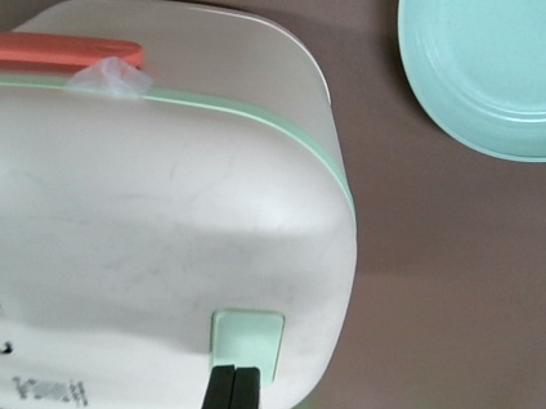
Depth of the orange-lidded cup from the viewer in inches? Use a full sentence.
The camera can't see the orange-lidded cup from here.
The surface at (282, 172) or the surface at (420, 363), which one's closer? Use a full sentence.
Between the surface at (420, 363) and the surface at (282, 172), the one more in the foreground is the surface at (282, 172).
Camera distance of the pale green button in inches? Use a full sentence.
In this image, the depth of the pale green button is roughly 7.2in.
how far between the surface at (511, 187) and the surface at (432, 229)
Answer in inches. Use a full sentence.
From the surface at (511, 187) to the surface at (432, 229) it is 2.5in.
